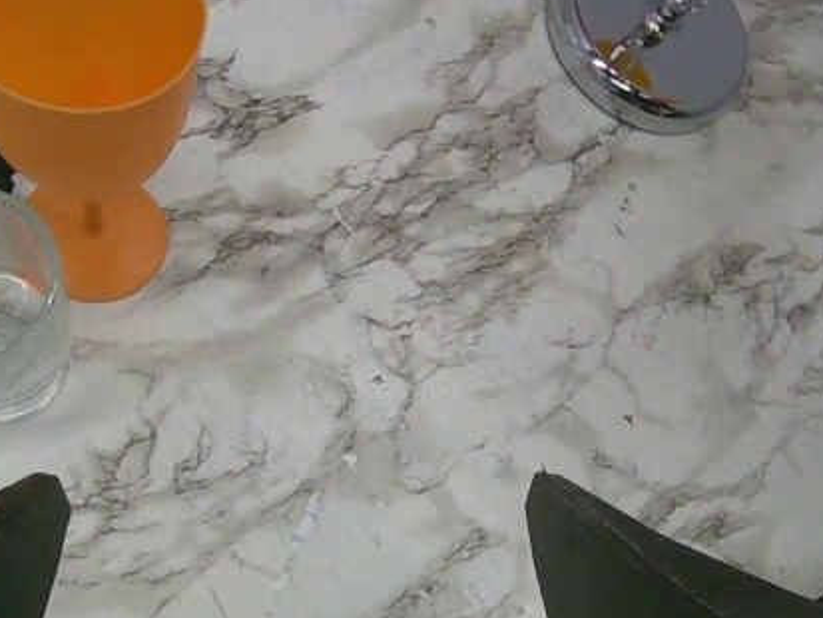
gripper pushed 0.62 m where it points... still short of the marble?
No.

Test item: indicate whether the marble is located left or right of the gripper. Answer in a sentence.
Relative to my fingers, the marble is on my right.

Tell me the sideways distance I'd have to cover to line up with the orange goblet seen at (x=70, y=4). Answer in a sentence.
Taken left-right from the claw, the orange goblet is located 0.090 m to the left.

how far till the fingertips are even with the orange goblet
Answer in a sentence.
Along the gripper's pointing direction, the orange goblet lies ahead of the fingertips by 0.215 m.

